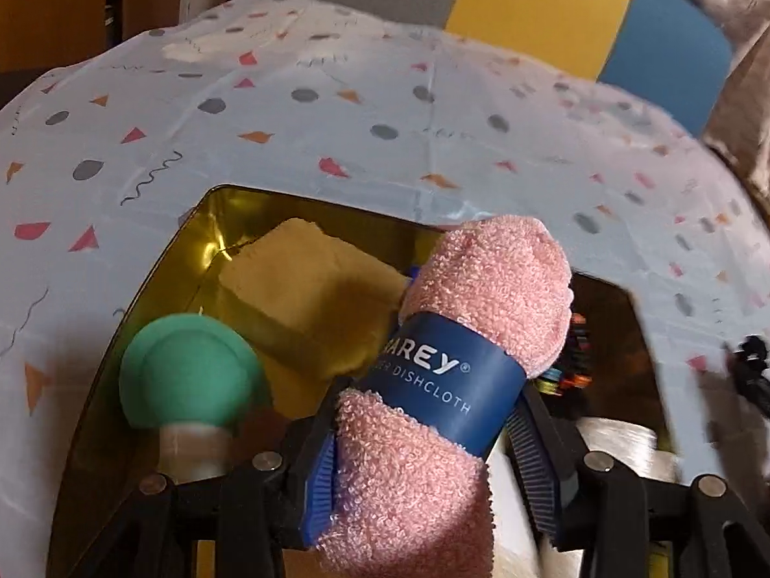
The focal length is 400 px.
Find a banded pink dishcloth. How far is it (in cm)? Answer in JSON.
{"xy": [409, 538], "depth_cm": 7.8}
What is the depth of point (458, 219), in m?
0.311
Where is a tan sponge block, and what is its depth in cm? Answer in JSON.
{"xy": [301, 291], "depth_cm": 17.6}
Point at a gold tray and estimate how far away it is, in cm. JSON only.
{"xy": [109, 456], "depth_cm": 11.7}
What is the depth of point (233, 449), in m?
0.137
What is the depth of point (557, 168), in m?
0.452
